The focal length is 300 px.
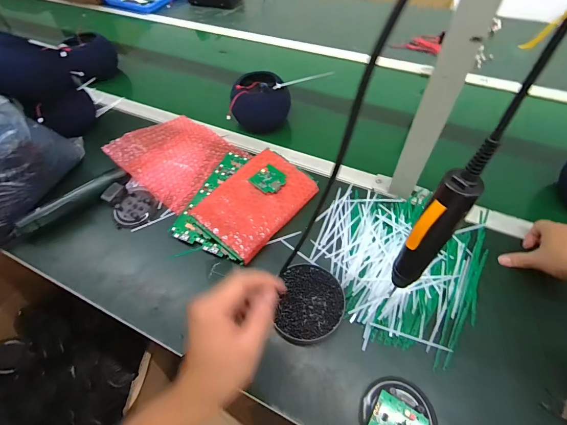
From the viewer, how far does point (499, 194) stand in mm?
633

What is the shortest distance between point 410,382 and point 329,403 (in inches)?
4.26

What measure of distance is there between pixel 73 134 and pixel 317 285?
640 mm

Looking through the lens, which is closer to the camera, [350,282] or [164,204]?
[350,282]

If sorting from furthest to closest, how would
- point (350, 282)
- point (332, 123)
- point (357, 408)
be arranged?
point (332, 123) > point (350, 282) > point (357, 408)

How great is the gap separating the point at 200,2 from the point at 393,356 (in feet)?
4.202

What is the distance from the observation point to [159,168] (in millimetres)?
608

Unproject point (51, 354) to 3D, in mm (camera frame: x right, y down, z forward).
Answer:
(-656, 402, 852)

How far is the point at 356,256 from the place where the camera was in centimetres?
49.6

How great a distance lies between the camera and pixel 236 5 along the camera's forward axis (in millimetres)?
1107

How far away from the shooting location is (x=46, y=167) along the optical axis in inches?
22.68

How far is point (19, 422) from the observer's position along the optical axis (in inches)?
29.78

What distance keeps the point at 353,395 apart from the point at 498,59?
109.6 centimetres

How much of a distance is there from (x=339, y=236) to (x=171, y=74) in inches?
29.02

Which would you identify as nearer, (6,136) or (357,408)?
(357,408)

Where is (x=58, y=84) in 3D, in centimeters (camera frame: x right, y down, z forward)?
(-48.2, -27.4, 64.6)

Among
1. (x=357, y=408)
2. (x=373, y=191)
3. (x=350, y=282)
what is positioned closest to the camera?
(x=357, y=408)

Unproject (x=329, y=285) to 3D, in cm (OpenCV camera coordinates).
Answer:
(6.9, 11.1, 46.1)

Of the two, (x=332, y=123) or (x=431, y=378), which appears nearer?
(x=431, y=378)

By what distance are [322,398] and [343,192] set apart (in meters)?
0.342

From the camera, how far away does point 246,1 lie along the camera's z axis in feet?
3.694

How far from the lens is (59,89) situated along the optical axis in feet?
2.126

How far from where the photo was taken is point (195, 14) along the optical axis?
1.092 meters
